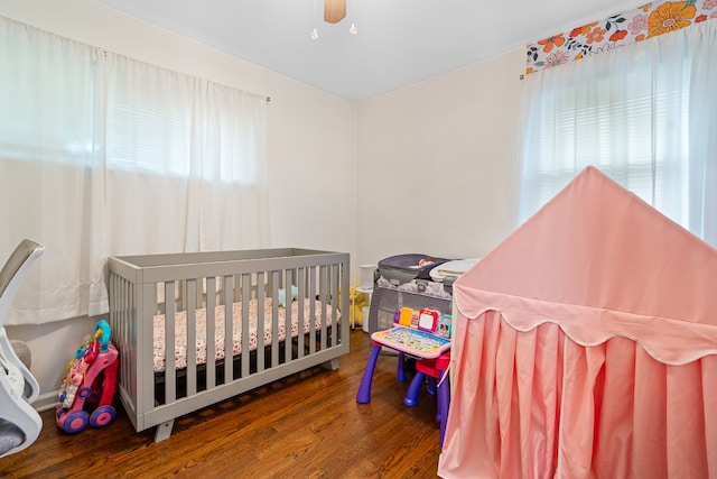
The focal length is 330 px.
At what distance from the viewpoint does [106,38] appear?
1.99 m

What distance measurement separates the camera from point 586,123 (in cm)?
212

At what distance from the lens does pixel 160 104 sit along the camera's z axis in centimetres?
218

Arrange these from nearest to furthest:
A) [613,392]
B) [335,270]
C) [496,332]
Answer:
[613,392] → [496,332] → [335,270]

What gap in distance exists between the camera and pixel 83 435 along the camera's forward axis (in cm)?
161

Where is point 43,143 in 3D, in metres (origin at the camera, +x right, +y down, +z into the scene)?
(-1.71, -0.52, 1.78)

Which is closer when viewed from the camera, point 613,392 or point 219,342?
point 613,392

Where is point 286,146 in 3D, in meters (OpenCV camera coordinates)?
(-0.66, -0.85, 2.99)

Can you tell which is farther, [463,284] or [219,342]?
[219,342]

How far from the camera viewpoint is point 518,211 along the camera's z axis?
2416mm

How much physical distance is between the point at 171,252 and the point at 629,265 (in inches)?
96.7

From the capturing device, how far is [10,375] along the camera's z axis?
1.13m

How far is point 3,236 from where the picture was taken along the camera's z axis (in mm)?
1692

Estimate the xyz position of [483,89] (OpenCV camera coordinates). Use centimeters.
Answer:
(100, -120, 263)

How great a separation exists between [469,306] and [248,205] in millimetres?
1987

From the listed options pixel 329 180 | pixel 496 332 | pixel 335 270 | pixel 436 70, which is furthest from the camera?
pixel 329 180

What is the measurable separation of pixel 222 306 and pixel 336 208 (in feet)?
5.06

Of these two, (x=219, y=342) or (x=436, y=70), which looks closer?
(x=219, y=342)

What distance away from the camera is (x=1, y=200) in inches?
66.6

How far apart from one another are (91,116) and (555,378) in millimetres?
2646

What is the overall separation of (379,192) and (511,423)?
253 centimetres

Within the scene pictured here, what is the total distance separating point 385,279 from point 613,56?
2.04 metres

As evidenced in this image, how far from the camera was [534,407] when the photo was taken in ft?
3.70
